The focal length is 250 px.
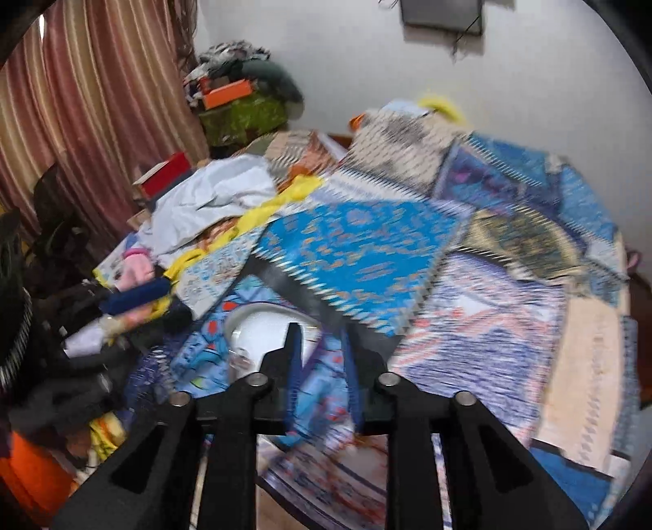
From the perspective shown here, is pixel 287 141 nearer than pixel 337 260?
No

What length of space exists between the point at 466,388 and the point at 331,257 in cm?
20.7

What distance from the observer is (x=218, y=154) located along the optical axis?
1.56 meters

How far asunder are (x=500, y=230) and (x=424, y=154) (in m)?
0.25

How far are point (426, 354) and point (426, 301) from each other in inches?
2.37

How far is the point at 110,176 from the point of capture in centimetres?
108.8

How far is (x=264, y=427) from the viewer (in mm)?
64

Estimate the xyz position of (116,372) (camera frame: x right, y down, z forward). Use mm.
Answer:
(-99, 50, 87)

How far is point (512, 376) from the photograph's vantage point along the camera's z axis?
0.15 meters

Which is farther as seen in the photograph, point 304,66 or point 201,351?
point 304,66

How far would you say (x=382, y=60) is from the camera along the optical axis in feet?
3.20

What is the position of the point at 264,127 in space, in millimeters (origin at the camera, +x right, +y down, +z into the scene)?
(-342, -908, 1405)

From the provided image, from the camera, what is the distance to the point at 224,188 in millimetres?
732

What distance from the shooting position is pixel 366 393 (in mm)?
70

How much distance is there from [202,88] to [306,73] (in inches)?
26.08

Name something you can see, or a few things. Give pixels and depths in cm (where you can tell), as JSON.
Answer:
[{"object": "box", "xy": [261, 325], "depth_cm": 24.1}, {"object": "curtain", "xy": [81, 102]}]

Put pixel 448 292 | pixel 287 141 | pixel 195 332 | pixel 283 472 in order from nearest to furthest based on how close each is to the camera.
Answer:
pixel 283 472, pixel 448 292, pixel 195 332, pixel 287 141

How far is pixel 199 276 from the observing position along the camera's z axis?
1.173 ft
